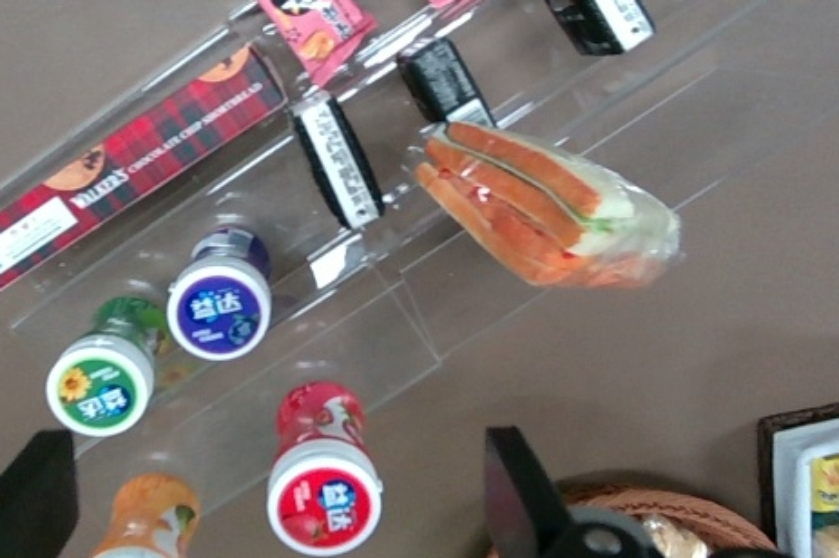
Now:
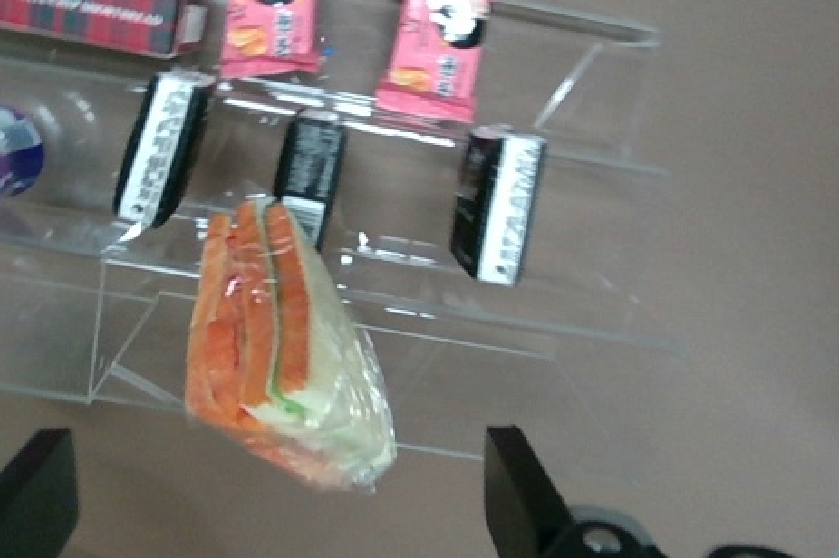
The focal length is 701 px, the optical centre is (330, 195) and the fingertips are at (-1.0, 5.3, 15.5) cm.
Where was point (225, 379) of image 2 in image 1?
[540, 245]
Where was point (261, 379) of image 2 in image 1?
[565, 222]
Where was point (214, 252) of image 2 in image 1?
[440, 191]
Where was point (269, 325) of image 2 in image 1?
[533, 191]
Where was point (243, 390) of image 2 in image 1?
[559, 240]
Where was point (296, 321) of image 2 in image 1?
[550, 172]
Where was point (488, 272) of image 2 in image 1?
[628, 40]
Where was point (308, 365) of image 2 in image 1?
[588, 186]
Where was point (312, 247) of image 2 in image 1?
[501, 128]
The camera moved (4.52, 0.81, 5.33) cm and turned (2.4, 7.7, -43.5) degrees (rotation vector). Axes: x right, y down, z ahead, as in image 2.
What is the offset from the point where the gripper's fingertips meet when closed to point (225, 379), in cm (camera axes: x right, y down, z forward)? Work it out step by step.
Match in image 1: (540, 245)
Lens distortion: small
With the camera's turn undone = (540, 245) rotated by (-2.4, -7.7, 43.5) degrees = (350, 366)
Parallax in x = 350 - 225 = 125 px
Pixels from centre = 350 - 330 = 20 px
Depth = (focal length * move right - pixels from centre * move ahead) / parallax = (701 * 4.52 - 20 * 5.33) / 125 = (3168.52 - 106.6) / 125 = 3061.92 / 125 = 24.5 cm
Right of the camera = (x - centre x) * depth / focal length = (225 - 330) * 24.5 / 701 = -3.7 cm
Down from the camera = (y - centre y) * depth / focal length = (379 - 195) * 24.5 / 701 = 6.4 cm
From the fingertips = (right, down, depth) - fingertips = (-3.7, 6.4, 24.5) - (-1.0, 5.3, 15.5) = (-2.7, 1.1, 9.0) cm
Between the fingers? no
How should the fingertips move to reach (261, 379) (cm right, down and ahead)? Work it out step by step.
Match in image 1: (565, 222)
Lens distortion: small
With the camera's turn undone = (565, 222) rotated by (-2.4, -7.7, 43.5) degrees = (383, 365)
Parallax in x = 383 - 261 = 122 px
Pixels from centre = 383 - 330 = 53 px
Depth = (focal length * move right - pixels from centre * move ahead) / parallax = (701 * 4.52 - 53 * 5.33) / 122 = (3168.52 - 282.49) / 122 = 2886.03 / 122 = 23.7 cm
Right of the camera = (x - centre x) * depth / focal length = (261 - 330) * 23.7 / 701 = -2.3 cm
Down from the camera = (y - centre y) * depth / focal length = (379 - 195) * 23.7 / 701 = 6.2 cm
From the fingertips = (right, down, depth) - fingertips = (-2.3, 6.2, 23.7) - (-1.0, 5.3, 15.5) = (-1.3, 0.9, 8.2) cm
Between the fingers? no
